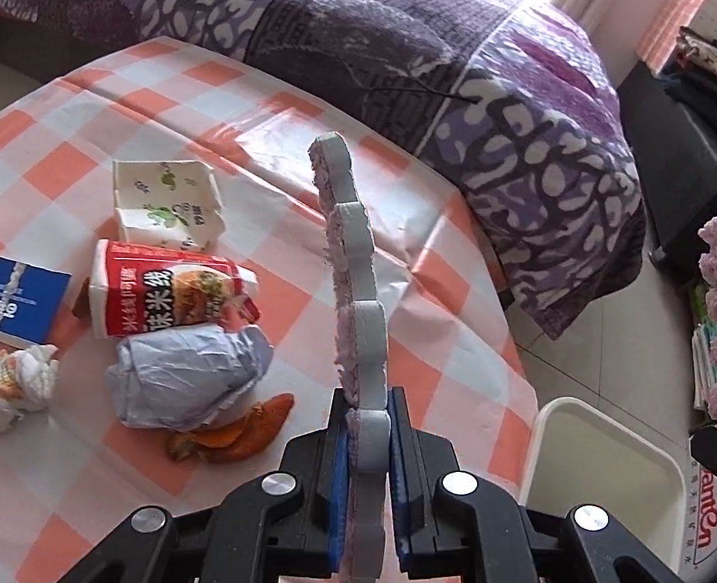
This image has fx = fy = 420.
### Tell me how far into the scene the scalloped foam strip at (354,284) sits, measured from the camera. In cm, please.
I'd estimate 10.9 centimetres.

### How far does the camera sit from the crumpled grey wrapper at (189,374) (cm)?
Roughly 20.4 centimetres.

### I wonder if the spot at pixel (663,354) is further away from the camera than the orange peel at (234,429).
yes

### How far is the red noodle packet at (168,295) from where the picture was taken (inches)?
About 8.3 inches.

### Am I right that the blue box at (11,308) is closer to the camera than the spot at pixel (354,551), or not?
no

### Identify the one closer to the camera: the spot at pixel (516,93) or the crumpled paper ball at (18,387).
The closer one is the crumpled paper ball at (18,387).

